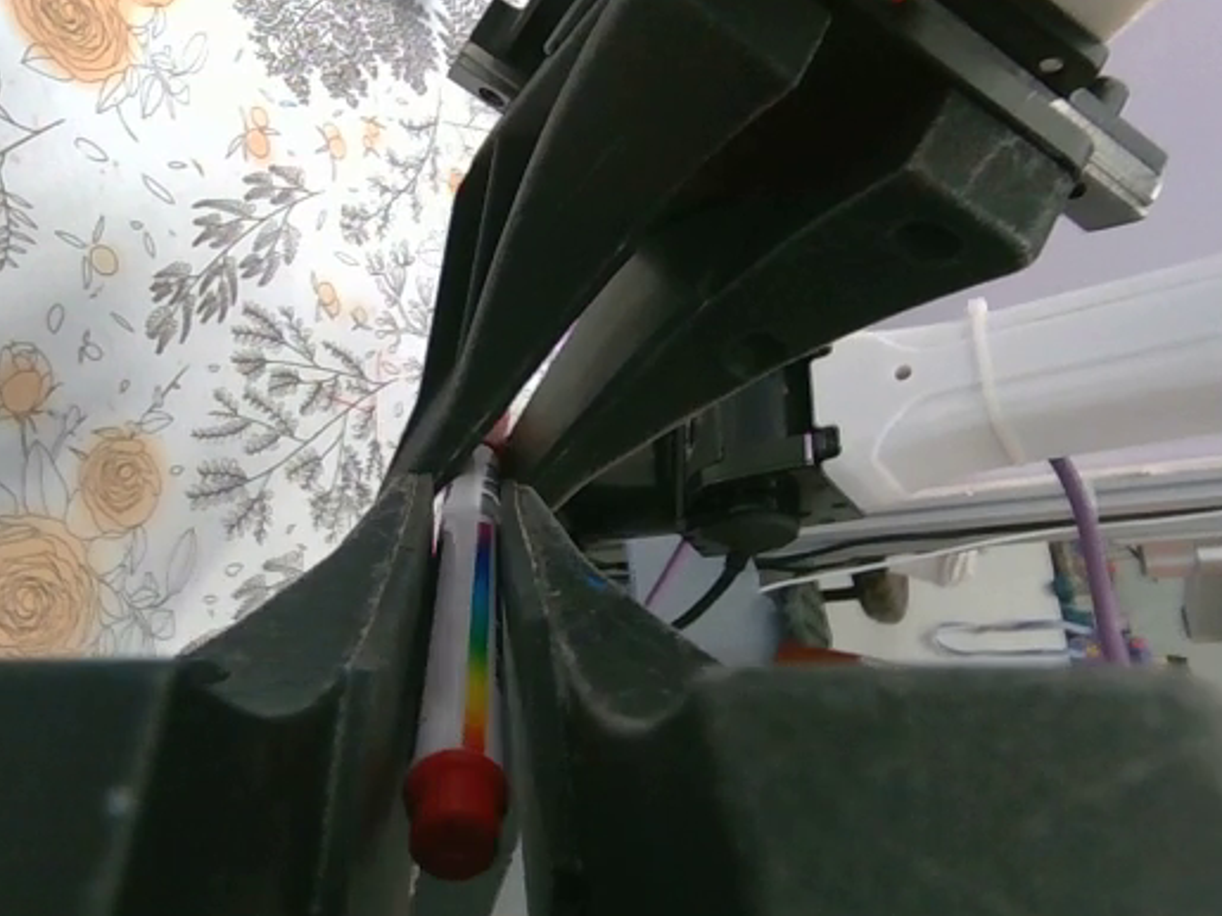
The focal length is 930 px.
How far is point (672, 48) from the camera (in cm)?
10.5
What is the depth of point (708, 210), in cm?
14.7
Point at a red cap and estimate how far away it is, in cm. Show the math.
Position in the image: (454, 786)
Endpoints: (455, 751), (455, 879)
Size in pixels = 879 − 751 = 128 px
Real size ≈ 1.1 cm
Depth = focal length × real size / size in pixels = 930 × 1.1 / 128 = 8.0 cm
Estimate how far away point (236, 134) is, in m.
0.328
